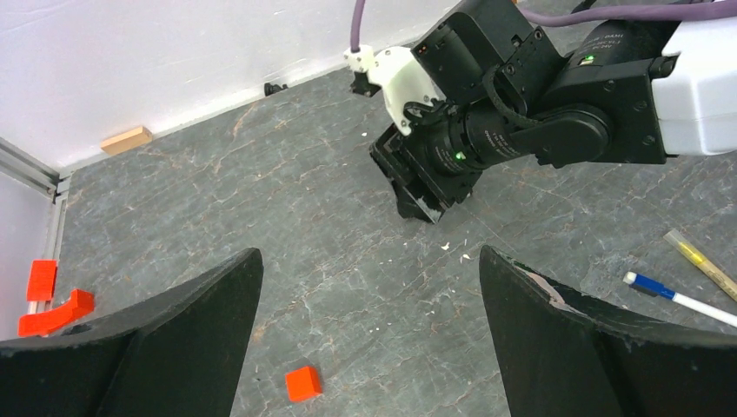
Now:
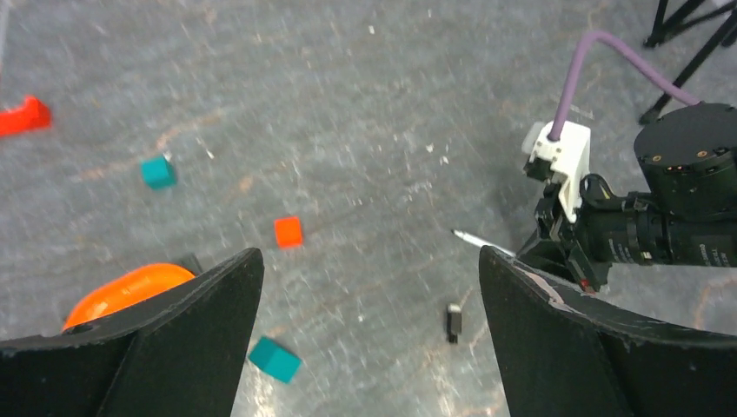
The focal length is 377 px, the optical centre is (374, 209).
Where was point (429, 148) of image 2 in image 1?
[445, 247]
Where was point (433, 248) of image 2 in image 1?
[470, 371]
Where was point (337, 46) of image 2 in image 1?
[333, 161]
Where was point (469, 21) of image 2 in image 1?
hidden
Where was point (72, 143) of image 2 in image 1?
hidden
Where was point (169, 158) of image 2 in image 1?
hidden
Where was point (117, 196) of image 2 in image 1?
hidden
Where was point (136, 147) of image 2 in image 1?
hidden
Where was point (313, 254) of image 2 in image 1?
[334, 402]
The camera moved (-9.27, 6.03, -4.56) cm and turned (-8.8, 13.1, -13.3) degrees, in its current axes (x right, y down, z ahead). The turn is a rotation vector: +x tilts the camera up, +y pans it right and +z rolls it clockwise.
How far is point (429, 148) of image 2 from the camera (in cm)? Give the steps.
In image 1: (445, 247)
Lens distortion: small
Without the rotation = (445, 247) rotated by (8.8, -13.1, 13.3) degrees = (355, 194)
Disparity in x = 355 − 429 = -74 px
Pixels from centre = 355 − 374 = -19 px
Depth = (focal length × move right − pixels from centre × move ahead) ÷ disparity = (377 × (-9.27) − (-19) × (-4.56)) ÷ (-74) = (-3494.79 − 86.64) ÷ (-74) = -3581.43 ÷ (-74) = 48.4 cm
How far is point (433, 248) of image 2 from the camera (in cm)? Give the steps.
In image 1: (470, 371)
Lens distortion: small
Without the rotation = (470, 371) rotated by (8.8, -13.1, 13.3) degrees = (350, 311)
Disparity in x = 350 − 433 = -83 px
Pixels from centre = 350 − 374 = -24 px
Depth = (focal length × move right − pixels from centre × move ahead) ÷ disparity = (377 × (-9.27) − (-24) × (-4.56)) ÷ (-83) = (-3494.79 − 109.44) ÷ (-83) = -3604.23 ÷ (-83) = 43.4 cm
